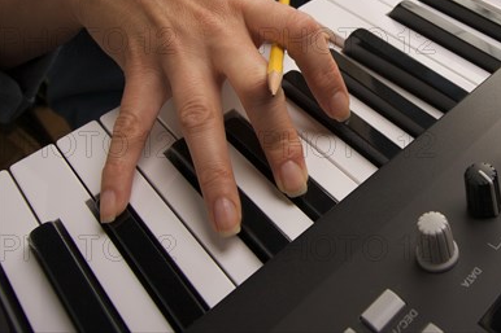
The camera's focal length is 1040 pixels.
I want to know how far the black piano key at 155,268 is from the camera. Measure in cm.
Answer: I'd estimate 46.0 cm.
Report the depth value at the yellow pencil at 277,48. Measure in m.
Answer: The yellow pencil at 277,48 sits about 0.550 m away.
